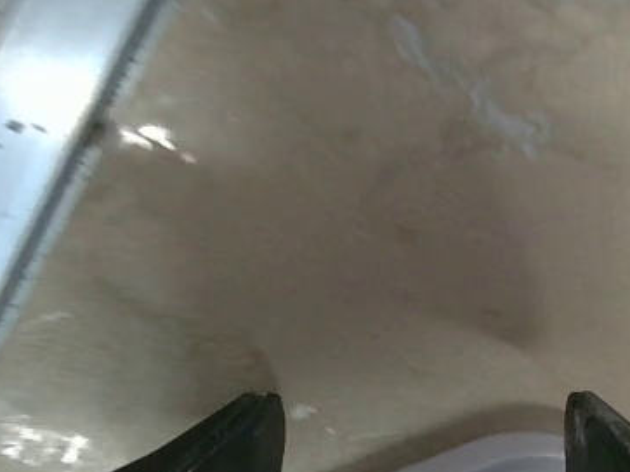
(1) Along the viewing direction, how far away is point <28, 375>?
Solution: 15 cm
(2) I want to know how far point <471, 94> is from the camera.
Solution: 14 cm
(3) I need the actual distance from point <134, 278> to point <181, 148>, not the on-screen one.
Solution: 3 cm
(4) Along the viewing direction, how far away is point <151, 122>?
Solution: 14 cm
